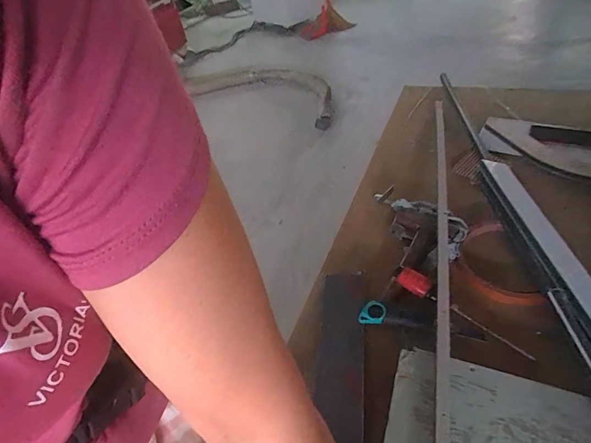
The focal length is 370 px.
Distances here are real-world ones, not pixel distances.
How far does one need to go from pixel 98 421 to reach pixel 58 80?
27.2 cm

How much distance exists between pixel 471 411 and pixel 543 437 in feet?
0.277

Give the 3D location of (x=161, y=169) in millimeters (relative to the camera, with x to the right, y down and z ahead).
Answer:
(-48, -19, 133)

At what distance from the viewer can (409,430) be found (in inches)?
18.47

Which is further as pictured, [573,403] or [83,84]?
[573,403]

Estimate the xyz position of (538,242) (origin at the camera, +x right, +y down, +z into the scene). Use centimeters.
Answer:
(43.1, 3.8, 66.3)

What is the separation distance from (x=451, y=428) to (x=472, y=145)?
0.762 meters

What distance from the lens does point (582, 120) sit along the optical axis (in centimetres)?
129.2

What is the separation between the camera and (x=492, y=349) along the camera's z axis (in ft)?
1.865

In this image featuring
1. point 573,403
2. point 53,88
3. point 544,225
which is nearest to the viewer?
point 53,88

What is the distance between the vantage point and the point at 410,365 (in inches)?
21.27

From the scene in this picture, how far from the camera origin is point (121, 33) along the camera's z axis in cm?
11.2

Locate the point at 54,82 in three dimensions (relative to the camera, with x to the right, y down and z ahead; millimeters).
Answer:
(-68, -39, 105)

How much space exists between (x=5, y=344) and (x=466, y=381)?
0.544 m

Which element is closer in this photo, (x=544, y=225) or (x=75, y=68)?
(x=75, y=68)

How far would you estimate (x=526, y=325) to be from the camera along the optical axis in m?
0.614

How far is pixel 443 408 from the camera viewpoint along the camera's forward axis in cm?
48.7

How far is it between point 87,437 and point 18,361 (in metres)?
0.185

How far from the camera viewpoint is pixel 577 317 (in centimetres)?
56.3

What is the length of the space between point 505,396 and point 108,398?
0.490 metres

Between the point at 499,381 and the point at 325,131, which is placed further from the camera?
the point at 325,131

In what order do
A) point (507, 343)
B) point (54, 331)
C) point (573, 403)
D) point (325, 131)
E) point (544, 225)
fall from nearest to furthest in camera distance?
point (54, 331) → point (573, 403) → point (507, 343) → point (544, 225) → point (325, 131)

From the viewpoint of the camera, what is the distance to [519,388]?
513mm
